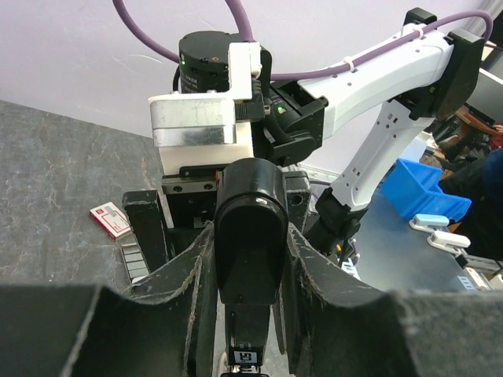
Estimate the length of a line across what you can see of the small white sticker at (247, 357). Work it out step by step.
True size: about 1.2 cm
Edge pixels: (234, 357), (256, 357)
Apparent size = 256 - 234 = 22 px
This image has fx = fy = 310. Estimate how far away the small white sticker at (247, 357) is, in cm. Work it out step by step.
Depth = focal length * true size / apparent size = 310 * 1.2 / 22 = 16.9 cm
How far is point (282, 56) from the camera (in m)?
0.696
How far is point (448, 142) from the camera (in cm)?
319.9
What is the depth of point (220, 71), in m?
0.214
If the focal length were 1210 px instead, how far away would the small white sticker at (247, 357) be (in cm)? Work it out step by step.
Depth = focal length * true size / apparent size = 1210 * 1.2 / 22 = 66.0 cm
